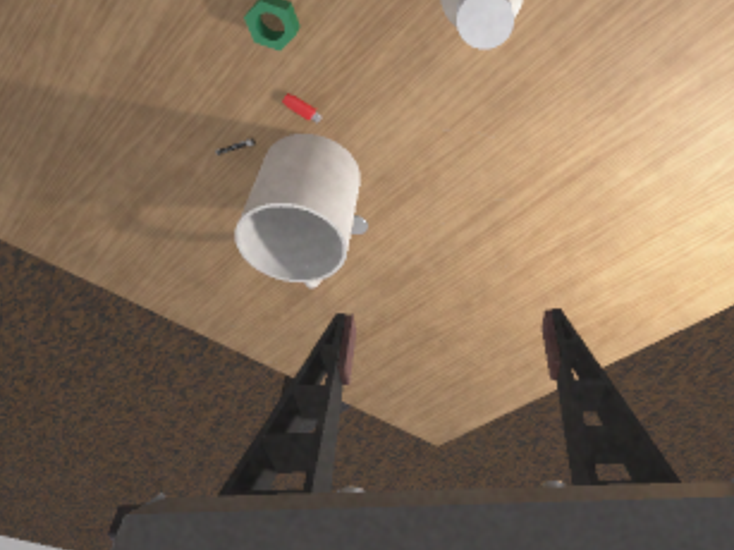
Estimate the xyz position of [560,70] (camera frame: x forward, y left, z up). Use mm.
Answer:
(418, -155, 165)

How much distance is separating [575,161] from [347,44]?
0.728ft

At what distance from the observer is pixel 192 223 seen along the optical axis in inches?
23.07

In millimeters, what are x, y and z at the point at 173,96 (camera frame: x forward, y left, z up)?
(483, 155, 147)

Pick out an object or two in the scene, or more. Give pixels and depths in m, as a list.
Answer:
- nut [264,32]: 0.421 m
- mug [295,233]: 0.526 m
- plug [302,108]: 0.467 m

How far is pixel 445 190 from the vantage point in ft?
1.702

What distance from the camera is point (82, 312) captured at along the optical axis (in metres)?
2.292

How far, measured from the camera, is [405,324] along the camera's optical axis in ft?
2.203

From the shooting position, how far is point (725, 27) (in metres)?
0.374

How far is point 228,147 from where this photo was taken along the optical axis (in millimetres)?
507

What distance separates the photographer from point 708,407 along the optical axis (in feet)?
7.989

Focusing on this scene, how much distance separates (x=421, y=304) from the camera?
2.110 feet
